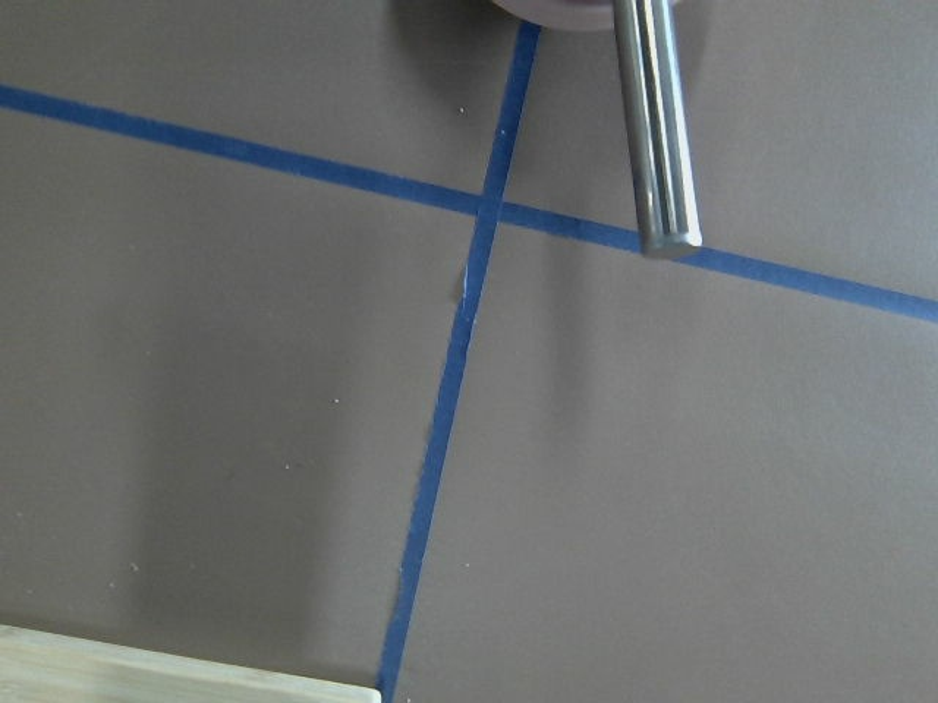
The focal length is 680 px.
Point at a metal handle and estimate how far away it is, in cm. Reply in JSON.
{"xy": [655, 132], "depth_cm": 21.2}
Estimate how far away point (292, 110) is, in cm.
31.4
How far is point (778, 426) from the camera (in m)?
0.331
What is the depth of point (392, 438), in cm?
32.3
